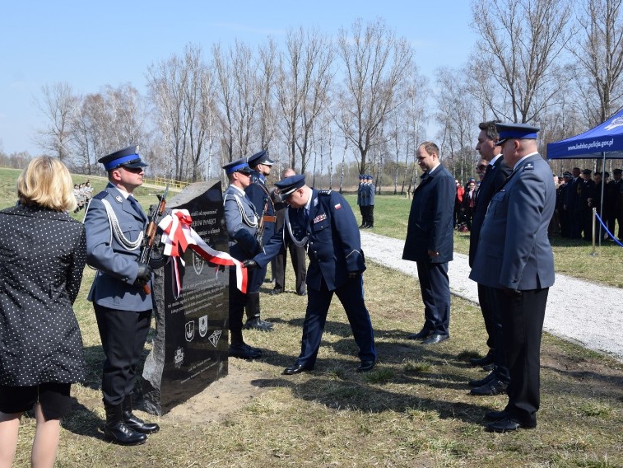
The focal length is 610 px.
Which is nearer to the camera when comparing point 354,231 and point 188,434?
point 188,434

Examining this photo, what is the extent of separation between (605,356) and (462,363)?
4.71 feet

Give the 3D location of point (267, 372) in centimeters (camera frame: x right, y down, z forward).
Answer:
(-42, 134, 593)

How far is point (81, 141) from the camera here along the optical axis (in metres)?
76.5

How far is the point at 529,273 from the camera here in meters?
4.14

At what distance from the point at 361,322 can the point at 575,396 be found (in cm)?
192

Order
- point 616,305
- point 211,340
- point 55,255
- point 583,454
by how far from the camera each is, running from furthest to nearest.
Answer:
point 616,305 > point 211,340 > point 583,454 > point 55,255

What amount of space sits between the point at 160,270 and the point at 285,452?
1.59 metres

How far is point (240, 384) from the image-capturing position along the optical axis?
5628 mm

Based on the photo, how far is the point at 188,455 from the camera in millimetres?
4123

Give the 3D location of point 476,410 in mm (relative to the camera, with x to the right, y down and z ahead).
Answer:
(1275, 1367, 4760)

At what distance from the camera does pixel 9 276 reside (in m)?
3.14

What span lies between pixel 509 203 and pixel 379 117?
2108 inches

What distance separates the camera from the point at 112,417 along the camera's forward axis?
427 centimetres

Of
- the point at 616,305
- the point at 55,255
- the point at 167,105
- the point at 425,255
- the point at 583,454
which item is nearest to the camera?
the point at 55,255

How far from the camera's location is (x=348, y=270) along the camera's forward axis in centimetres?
557

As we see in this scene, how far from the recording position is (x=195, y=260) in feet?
16.8

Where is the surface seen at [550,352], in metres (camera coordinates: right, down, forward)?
(2.46, 1.22, 6.34)

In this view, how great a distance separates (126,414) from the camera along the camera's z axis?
4428 millimetres

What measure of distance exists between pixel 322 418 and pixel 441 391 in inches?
45.1

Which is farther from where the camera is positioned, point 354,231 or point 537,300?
point 354,231

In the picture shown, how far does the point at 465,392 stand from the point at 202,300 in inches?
93.1
